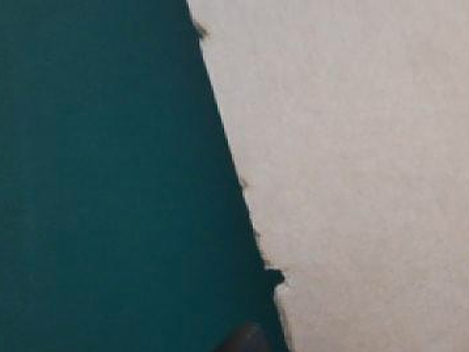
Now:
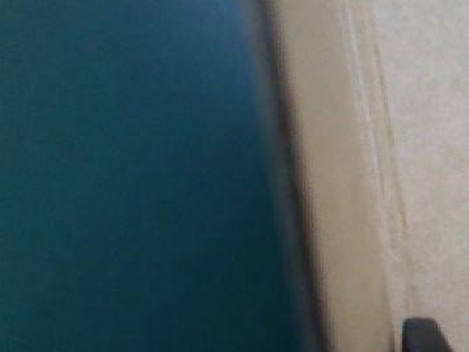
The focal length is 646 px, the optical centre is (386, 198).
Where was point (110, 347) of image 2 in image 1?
[127, 18]
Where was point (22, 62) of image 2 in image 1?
out of view
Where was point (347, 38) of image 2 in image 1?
out of view
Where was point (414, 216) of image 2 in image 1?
out of view
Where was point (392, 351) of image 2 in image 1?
on the gripper
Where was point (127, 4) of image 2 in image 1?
out of view
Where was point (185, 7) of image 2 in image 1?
out of view
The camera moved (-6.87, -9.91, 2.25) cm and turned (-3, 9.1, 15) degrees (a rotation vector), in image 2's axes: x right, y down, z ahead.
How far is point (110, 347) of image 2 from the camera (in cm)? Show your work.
Same point in image 1: (127, 18)
Lens distortion: small
Without the rotation = (127, 18) rotated by (3, -9.1, -15) degrees = (-53, 59)
Disparity in y = 59 - 347 = -288 px
Pixels from centre = 59 - 198 = -139 px
Depth = (focal length * move down - pixels from centre * move ahead) / disparity = (646 * (-9.91) - (-139) * 2.25) / (-288) = (-6401.86 - (-312.75)) / (-288) = -6089.11 / (-288) = 21.1 cm
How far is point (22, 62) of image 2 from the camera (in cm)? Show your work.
Same point in image 1: out of view, so can't triangulate
Estimated depth ≈ 20.1 cm
